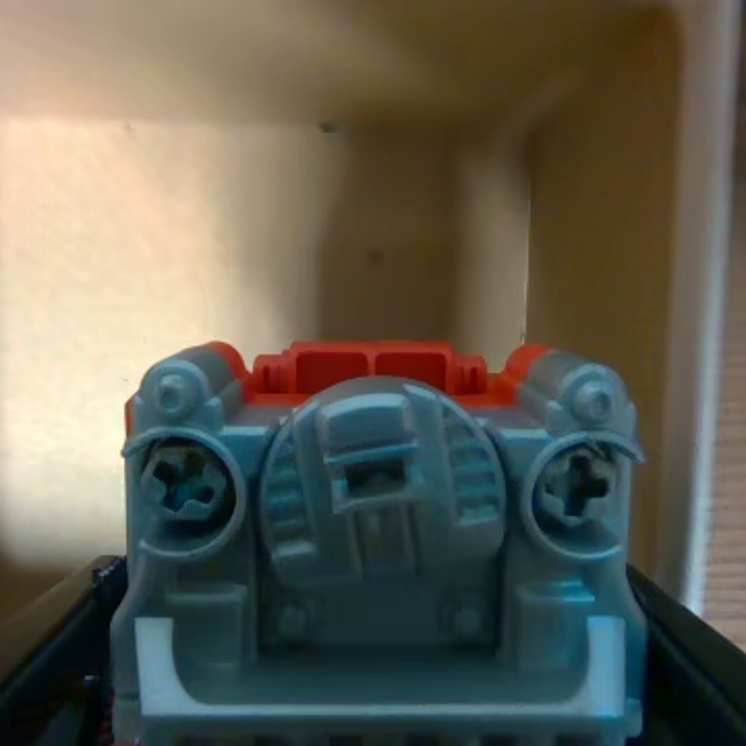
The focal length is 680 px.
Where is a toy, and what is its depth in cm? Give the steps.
Position in the image: (378, 490)
Endpoints: (129, 544), (624, 541)
Size in the image = √((624 - 129)² + (544 - 541)²) = 495 px
Real size ≈ 5.4 cm
Depth = focal length × real size / size in the image = 680 × 5.4 / 495 = 7.4 cm
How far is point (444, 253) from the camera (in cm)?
19.9
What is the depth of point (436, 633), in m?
0.075
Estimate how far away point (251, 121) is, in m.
0.194
